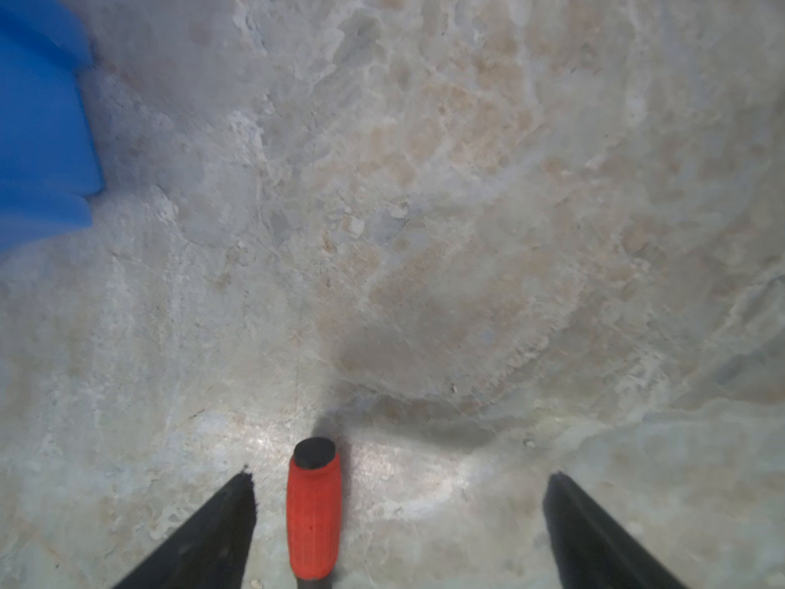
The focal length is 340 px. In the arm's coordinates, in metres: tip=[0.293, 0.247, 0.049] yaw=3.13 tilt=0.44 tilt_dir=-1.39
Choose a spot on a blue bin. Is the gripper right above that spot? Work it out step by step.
Blue bin: pixel (19, 164)
Spot straight below the gripper: (410, 437)
Offset right in the picture ≈ -0.102 m
Offset up in the picture ≈ 0.085 m
Picture right, in the arm's axes = (cos(yaw), sin(yaw)) = (cos(3.13), sin(3.13)) = (-1.000, 0.012)
Picture up, in the arm's axes = (-sin(yaw), cos(yaw)) = (-0.012, -1.000)
Move = offset right × picture right + offset up × picture up = -0.102 × (-1.000, 0.012) + 0.085 × (-0.012, -1.000) = (0.101, -0.086) m
New position = tip + move = (0.293, 0.247) + (0.101, -0.086) = (0.394, 0.161) m
Length of the move = √(0.101² + (-0.086)²) = 0.133 m
Lined up (within 0.02 m)? 0.133 ≥ 0.02, so no
